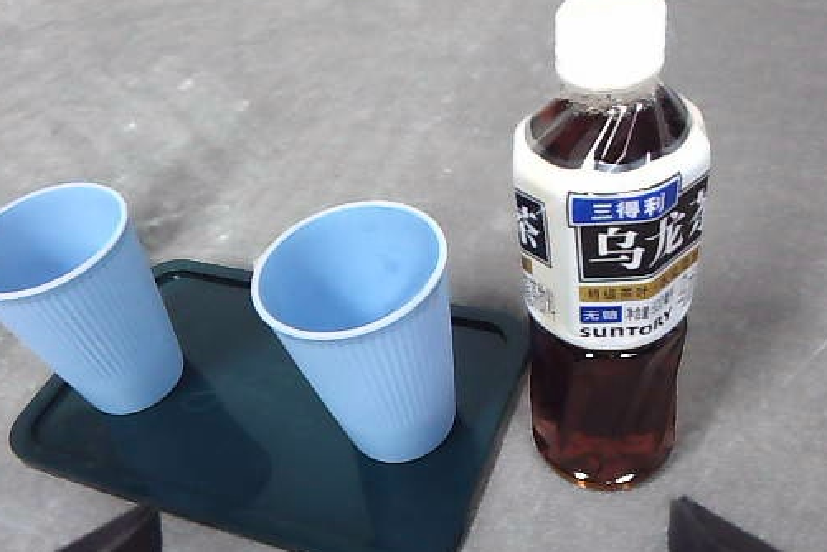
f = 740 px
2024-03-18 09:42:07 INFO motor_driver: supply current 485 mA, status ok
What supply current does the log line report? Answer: 485 mA
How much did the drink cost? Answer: Can't tell from the photo
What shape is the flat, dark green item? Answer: A rectangle with rounded corners
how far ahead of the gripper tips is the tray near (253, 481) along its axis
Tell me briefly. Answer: 21.6 centimetres or so.
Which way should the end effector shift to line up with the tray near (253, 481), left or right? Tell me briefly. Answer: The tray near (253, 481)? left.
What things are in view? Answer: Two blue cups, a dark green tray, a bottle of dark tea and two dark gripper tips
